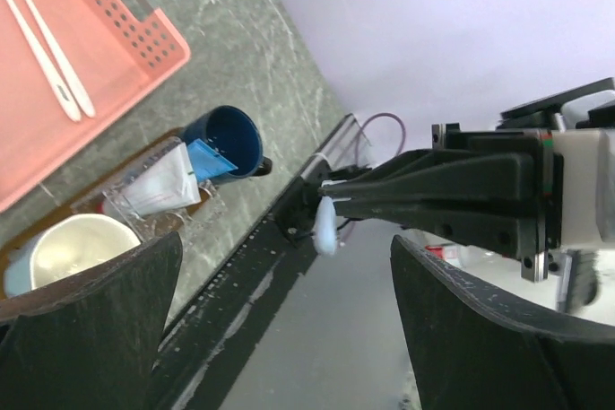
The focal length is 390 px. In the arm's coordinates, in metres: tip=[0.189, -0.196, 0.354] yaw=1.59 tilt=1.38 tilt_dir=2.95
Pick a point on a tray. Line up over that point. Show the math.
Tray: pixel (1, 135)
Spot straight below the gripper: (28, 307)
Error right in the image ≈ -0.065 m
Error up in the image ≈ 0.156 m
Image right, in the arm's axes = (cos(yaw), sin(yaw)) = (cos(1.59), sin(1.59)) = (-0.019, 1.000)
Image up, in the arm's axes = (-sin(yaw), cos(yaw)) = (-1.000, -0.019)
Move = error right × image right + error up × image up = -0.065 × (-0.019, 1.000) + 0.156 × (-1.000, -0.019) = (-0.155, -0.068) m
Goal = tip + move = (0.189, -0.196) + (-0.155, -0.068) = (0.034, -0.264) m
Distance to move = √((-0.155)² + (-0.068)²) = 0.169 m
Lined up already (within 0.02 m)? 0.169 ≥ 0.02, so no
